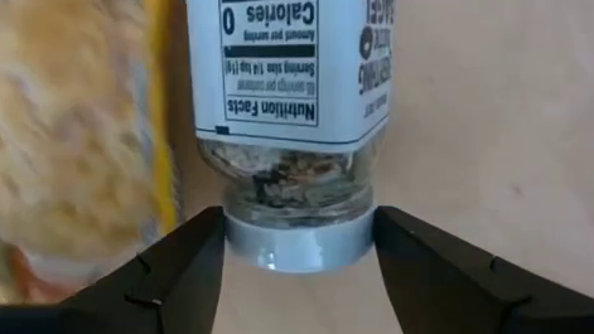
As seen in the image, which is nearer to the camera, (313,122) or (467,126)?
(313,122)

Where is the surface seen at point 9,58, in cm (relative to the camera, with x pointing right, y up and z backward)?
(-6.9, 2.6, -9.0)

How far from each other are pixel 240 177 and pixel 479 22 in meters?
0.091

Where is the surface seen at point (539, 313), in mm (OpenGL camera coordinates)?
(32, -20, -58)

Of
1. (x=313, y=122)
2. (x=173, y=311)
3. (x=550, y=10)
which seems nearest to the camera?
(x=173, y=311)

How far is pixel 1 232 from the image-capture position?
0.093 meters

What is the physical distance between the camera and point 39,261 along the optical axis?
96 mm

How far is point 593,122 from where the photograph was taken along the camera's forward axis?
5.25 inches

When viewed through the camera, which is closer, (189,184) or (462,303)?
(462,303)

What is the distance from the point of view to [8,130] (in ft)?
0.292

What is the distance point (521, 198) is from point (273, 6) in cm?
10.6

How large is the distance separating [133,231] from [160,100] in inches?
1.37

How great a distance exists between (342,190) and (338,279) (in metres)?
0.063

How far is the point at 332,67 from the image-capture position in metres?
0.080

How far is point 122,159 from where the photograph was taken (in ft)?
0.314

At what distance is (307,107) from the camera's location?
83mm

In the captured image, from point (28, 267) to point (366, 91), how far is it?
9.2cm

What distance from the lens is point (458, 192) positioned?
13.9 cm

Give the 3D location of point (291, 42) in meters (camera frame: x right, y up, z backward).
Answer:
(-0.001, 0.025, -0.080)

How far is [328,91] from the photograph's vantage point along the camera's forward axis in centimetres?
8.1

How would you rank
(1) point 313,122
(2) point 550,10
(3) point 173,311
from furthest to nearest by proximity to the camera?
(2) point 550,10
(1) point 313,122
(3) point 173,311

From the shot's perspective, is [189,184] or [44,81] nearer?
[44,81]

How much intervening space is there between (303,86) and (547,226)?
0.346 feet
